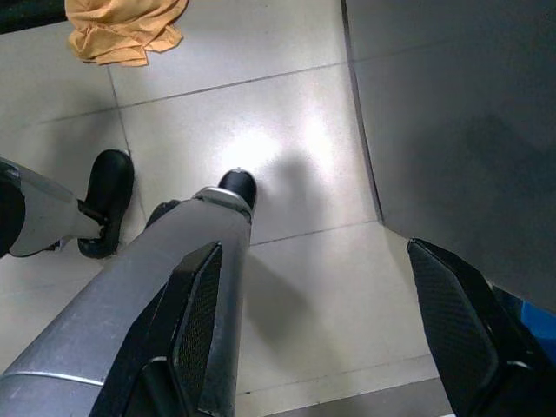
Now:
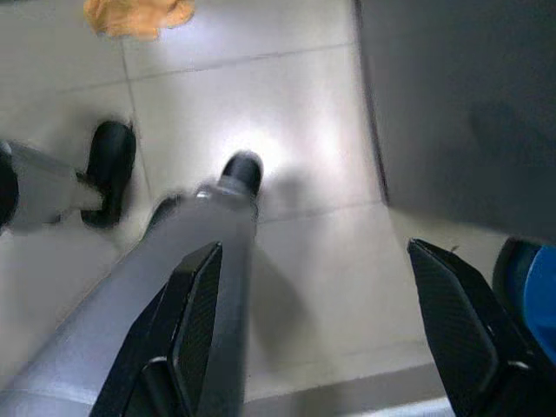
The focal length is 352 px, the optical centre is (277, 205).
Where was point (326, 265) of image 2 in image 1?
[323, 284]
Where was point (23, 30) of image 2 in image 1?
[14, 63]
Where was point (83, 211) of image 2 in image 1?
[81, 239]
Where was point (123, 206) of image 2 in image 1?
[121, 234]
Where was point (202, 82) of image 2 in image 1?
[194, 106]
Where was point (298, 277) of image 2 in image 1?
[296, 296]
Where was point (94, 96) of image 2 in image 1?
[86, 125]
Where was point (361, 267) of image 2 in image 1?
[359, 284]
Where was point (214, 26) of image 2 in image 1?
[203, 50]
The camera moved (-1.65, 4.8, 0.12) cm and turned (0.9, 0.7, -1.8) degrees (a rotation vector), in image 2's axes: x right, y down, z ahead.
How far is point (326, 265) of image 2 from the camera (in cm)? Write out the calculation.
Same point in image 1: (323, 284)
Lens distortion: small
Corrected for the turn = (323, 284) rotated by (-0.9, -0.7, 1.8) degrees = (316, 291)
Disparity in y = 291 - 265 = 26 px
Pixels from centre = 291 - 205 = 86 px
Depth = (focal length * move down - pixels from centre * move ahead) / disparity = (352 * 4.8 - 86 * 0.12) / 26 = (1689.6 - 10.32) / 26 = 1679.28 / 26 = 64.6 cm
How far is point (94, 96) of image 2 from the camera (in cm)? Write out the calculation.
Same point in image 1: (86, 125)
Lens distortion: small
Corrected for the turn = (86, 125) rotated by (-0.9, -0.7, 1.8) degrees = (84, 124)
Disparity in y = 124 - 96 = 28 px
Pixels from centre = 124 - 205 = -81 px
Depth = (focal length * move down - pixels from centre * move ahead) / disparity = (352 * 4.8 - (-81) * 0.12) / 28 = (1689.6 - (-9.72)) / 28 = 1699.32 / 28 = 60.7 cm
